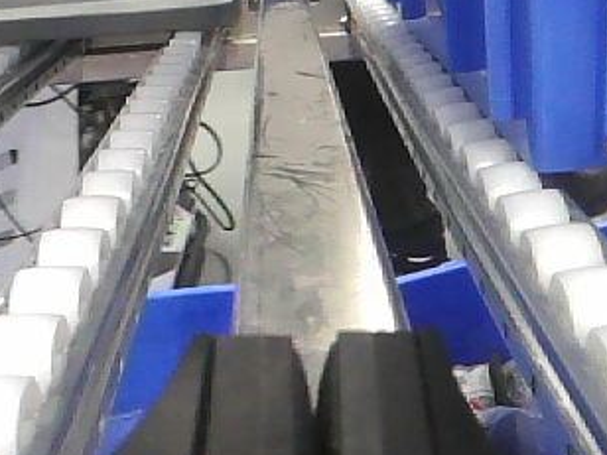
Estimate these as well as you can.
At what distance from the camera does the spot at pixel (584,144) appear, in cm?
Answer:
The depth is 36.4 cm.
Camera-to-spot at pixel (442,125) range, in cm?
Answer:
47.2 cm, roughly.
Give me the range from the camera to the spot at pixel (525,377). Give it in cm.
Answer:
Maybe 30.6 cm.
